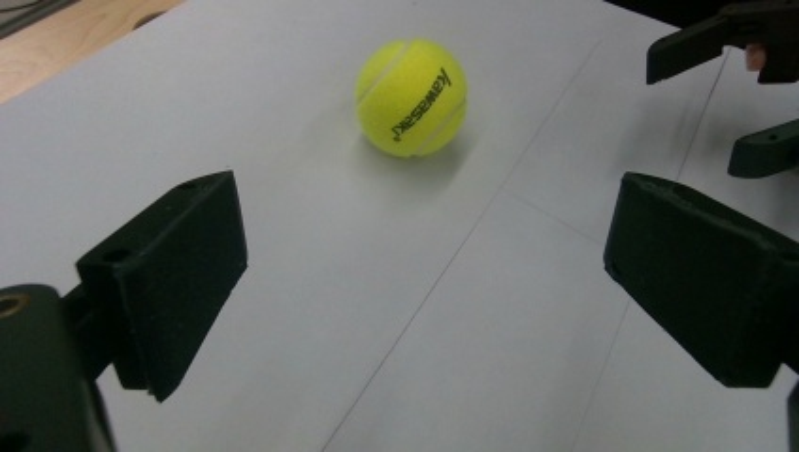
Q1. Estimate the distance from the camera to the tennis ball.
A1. 21.1 centimeters

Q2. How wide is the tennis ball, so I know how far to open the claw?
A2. 6.1 centimeters

